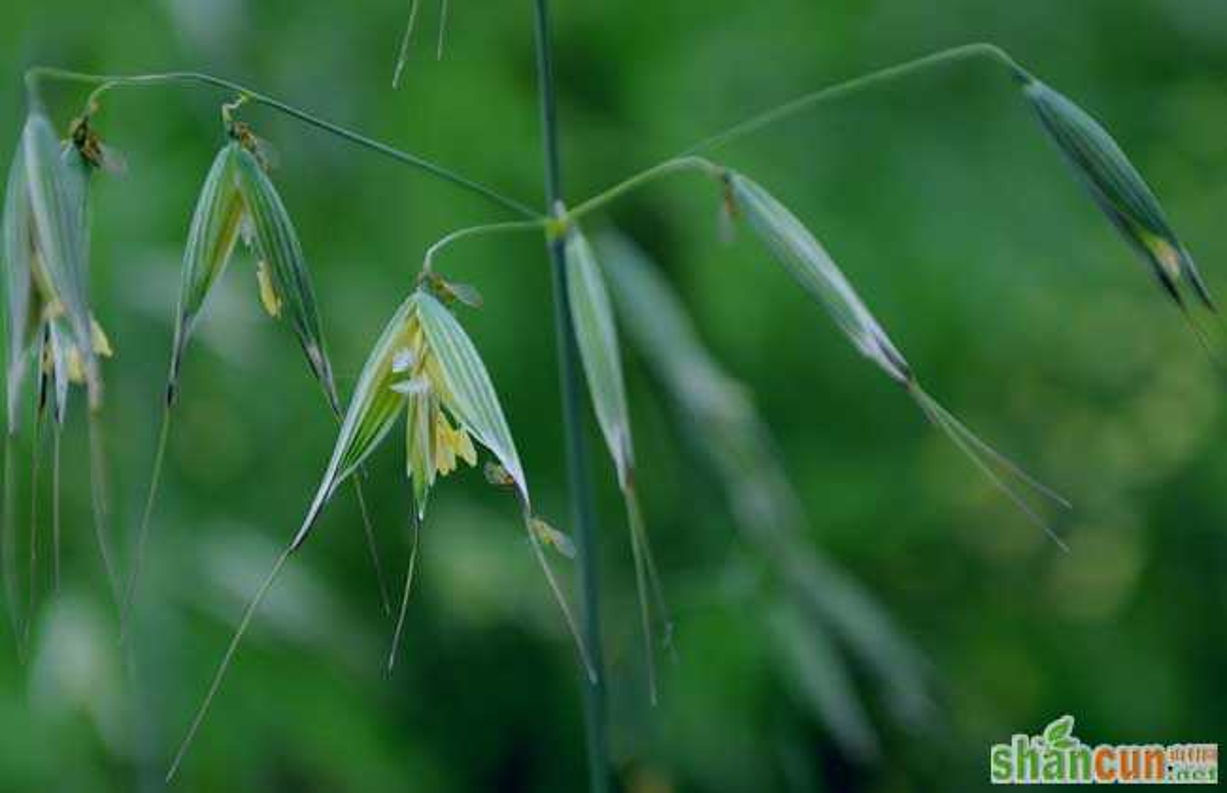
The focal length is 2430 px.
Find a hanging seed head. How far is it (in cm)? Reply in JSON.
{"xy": [268, 242], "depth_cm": 19.2}
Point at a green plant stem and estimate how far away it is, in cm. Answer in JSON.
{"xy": [284, 108], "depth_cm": 18.7}
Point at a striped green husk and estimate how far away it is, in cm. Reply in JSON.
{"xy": [61, 236], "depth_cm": 18.6}
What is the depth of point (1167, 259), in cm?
19.9
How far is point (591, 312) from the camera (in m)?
0.188
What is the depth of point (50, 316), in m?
0.190
